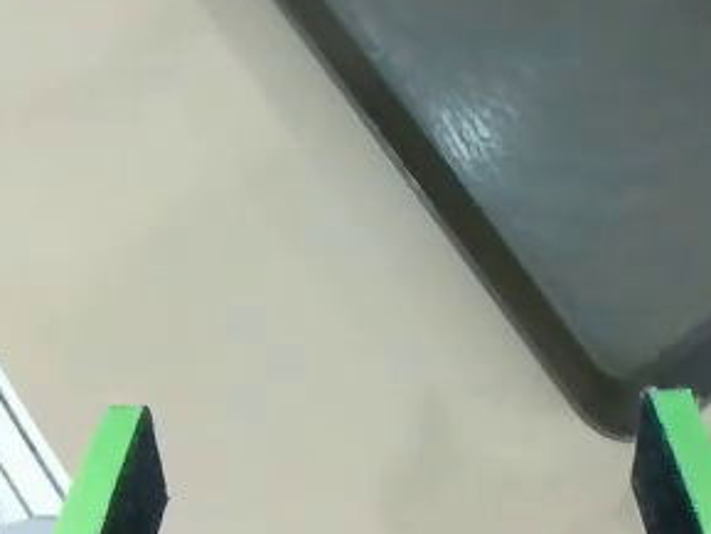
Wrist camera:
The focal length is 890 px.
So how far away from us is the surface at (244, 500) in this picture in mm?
407 mm

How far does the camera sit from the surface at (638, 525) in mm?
379 mm

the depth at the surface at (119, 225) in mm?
419 mm

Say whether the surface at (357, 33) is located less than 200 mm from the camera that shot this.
No

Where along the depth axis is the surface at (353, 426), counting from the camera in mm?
400 mm

